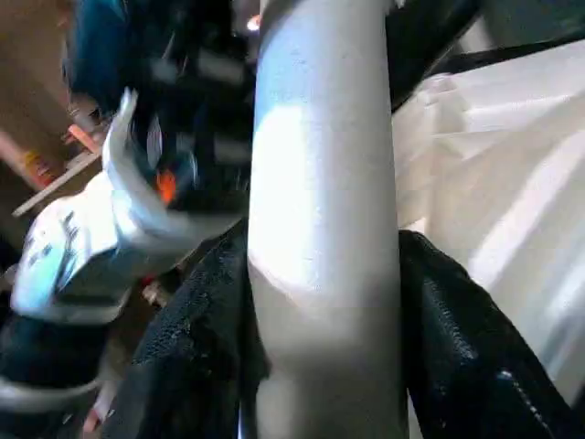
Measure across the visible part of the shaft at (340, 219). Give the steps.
Actual size ≈ 3.7 cm
Endpoints: (249, 223), (396, 217)
Size in pixels = √((396 - 249)² + (223 - 217)²) = 147 px
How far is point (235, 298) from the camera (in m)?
0.077
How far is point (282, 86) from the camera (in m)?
0.094
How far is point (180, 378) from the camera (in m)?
0.060
